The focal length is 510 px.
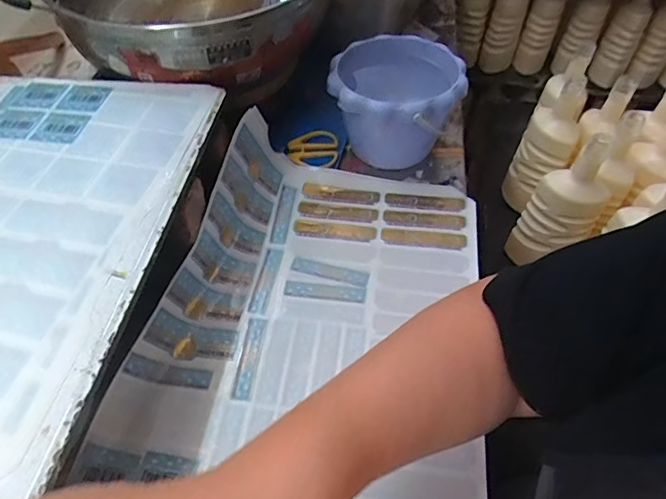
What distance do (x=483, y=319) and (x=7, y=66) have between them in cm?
66.9

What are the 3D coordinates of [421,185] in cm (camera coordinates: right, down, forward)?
(10.9, -7.9, 63.1)

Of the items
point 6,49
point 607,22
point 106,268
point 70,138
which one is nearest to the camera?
point 106,268

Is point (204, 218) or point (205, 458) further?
point (204, 218)

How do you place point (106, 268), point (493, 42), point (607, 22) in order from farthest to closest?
point (493, 42), point (607, 22), point (106, 268)

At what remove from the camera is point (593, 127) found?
2.804 feet

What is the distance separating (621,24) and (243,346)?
124.2 cm

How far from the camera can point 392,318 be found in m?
0.510

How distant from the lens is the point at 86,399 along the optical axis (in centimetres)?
32.9

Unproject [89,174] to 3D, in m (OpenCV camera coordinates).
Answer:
(-0.218, -0.067, 0.455)

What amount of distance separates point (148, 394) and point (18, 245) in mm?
166

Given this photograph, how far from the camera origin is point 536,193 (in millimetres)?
774

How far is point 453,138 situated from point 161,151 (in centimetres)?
39.1

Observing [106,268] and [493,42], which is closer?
[106,268]

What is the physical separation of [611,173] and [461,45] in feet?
2.848

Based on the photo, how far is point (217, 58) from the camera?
0.519 metres

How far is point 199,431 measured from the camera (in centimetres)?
43.9

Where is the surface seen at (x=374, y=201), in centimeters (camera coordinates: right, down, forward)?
(5.1, -5.9, 61.7)

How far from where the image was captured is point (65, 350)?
34.8 centimetres

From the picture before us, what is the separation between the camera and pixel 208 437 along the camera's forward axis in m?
0.436

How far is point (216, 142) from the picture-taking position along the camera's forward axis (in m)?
0.501

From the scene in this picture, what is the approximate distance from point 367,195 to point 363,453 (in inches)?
16.07

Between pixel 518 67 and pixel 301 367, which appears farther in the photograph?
pixel 518 67
